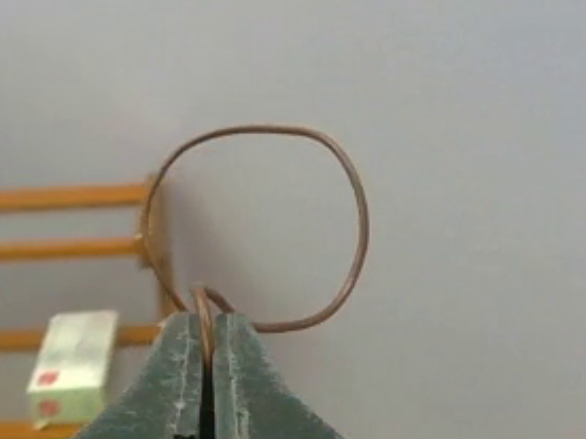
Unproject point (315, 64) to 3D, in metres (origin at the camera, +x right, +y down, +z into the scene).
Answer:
(0.014, -0.106, 0.641)

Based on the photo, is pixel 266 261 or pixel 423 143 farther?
pixel 266 261

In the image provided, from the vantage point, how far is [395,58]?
613mm

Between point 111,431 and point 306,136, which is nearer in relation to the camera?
point 111,431

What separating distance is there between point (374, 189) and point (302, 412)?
572 millimetres

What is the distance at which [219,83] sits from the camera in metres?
0.684

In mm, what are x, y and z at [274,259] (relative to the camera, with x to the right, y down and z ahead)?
(-16, 32, 741)

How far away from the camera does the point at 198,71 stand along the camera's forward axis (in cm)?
68.6

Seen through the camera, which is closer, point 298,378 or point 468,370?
point 468,370

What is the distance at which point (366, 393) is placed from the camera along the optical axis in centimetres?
76.8

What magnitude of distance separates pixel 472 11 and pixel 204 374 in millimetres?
499

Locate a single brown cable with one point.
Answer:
(255,130)

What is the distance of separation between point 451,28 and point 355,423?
1.177 feet

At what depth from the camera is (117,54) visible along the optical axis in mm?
712

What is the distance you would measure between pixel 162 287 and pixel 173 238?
5.5 centimetres

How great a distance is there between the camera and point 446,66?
1.966 ft

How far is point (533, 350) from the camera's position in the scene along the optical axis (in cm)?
67.3

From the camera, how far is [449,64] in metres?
0.598
